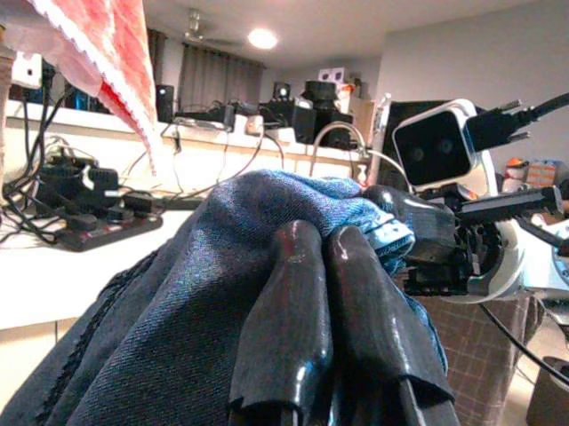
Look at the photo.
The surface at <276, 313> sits 6.1cm from the camera.
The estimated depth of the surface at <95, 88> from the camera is 30.7cm.
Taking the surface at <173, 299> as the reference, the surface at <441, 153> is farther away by 11.7cm.
